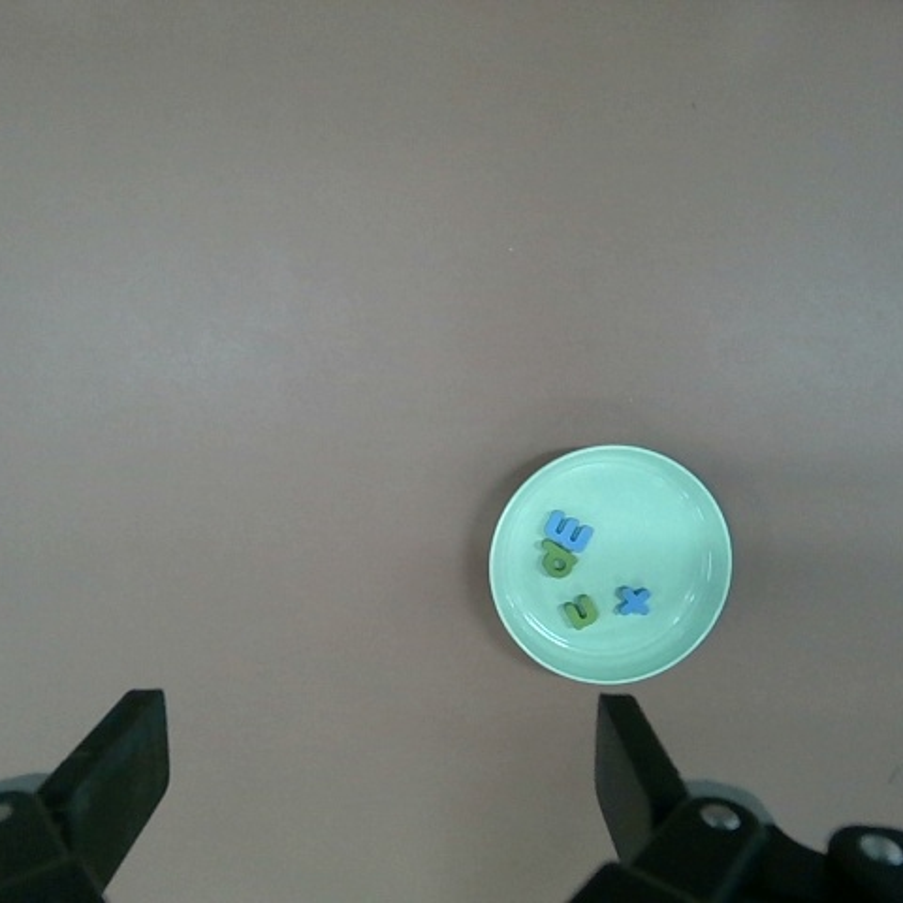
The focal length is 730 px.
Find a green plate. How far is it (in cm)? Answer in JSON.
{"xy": [661, 540], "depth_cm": 61.6}
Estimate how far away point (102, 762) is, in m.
0.122
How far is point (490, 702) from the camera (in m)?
0.635
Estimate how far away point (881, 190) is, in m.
0.596
